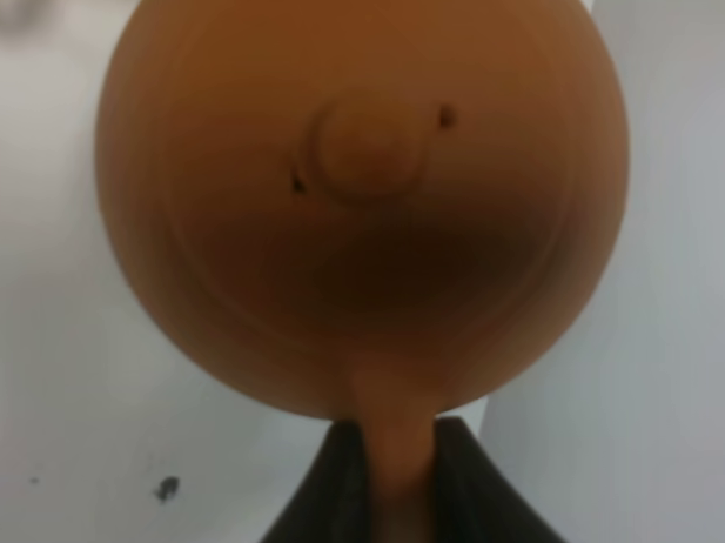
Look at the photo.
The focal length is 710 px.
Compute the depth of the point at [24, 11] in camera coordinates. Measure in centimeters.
The depth is 14.9 cm.
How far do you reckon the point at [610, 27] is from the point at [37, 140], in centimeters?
Straight line: 33.1 cm.
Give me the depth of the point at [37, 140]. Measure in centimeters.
15.7 cm.
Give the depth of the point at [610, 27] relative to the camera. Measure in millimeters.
Somewhere near 392 mm.
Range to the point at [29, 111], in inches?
It's about 6.1 in away.
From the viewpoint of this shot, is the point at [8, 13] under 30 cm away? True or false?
true
